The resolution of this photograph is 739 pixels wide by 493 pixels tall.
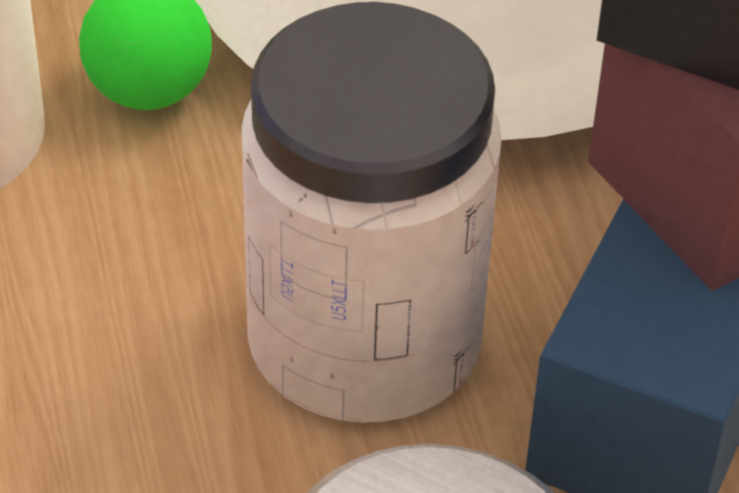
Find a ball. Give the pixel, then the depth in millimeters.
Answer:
(145, 50), 696 millimeters

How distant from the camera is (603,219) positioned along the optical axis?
2.296ft

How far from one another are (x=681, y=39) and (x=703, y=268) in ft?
0.225

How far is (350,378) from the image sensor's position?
2.043ft

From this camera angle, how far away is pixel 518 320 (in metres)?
0.672

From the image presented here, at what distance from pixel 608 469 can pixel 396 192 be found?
4.15 inches

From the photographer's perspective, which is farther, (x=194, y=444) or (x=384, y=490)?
(x=194, y=444)

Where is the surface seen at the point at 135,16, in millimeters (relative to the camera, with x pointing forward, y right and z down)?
(697, -73, -72)

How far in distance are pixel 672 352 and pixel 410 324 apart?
0.072 metres

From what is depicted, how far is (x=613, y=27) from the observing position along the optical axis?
0.581m

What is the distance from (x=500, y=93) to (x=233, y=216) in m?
0.098

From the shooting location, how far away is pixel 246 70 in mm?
741

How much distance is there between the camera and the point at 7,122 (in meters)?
0.687

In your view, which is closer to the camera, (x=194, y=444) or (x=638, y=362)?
(x=638, y=362)

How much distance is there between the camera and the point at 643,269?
2.006 feet

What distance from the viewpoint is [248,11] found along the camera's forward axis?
740mm

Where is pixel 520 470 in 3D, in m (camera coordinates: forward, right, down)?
(0.595, 0.041, 0.060)

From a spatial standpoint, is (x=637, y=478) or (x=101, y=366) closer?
(x=637, y=478)
